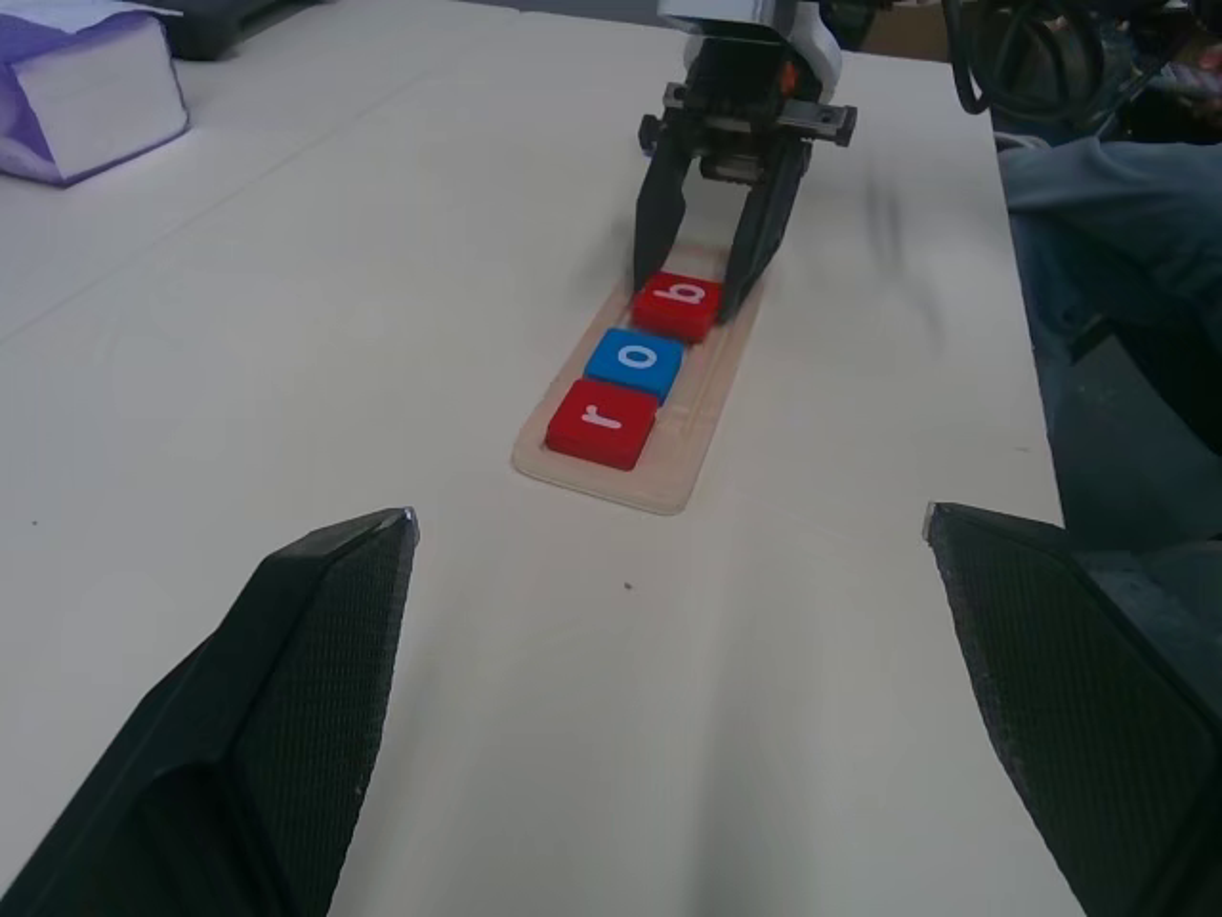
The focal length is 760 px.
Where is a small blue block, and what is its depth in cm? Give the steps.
Pixel: (638, 362)
Edges: (598, 347), (676, 374)
Span in the image = sqrt((676 - 598)**2 + (374 - 347)**2) = 83 px
Actual span ~ 3.1 cm
Distance from the camera = focal length * actual span / span in the image = 760 * 3.1 / 83 = 28.4 cm
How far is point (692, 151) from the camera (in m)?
0.317
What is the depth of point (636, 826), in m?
0.170
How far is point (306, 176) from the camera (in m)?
0.383
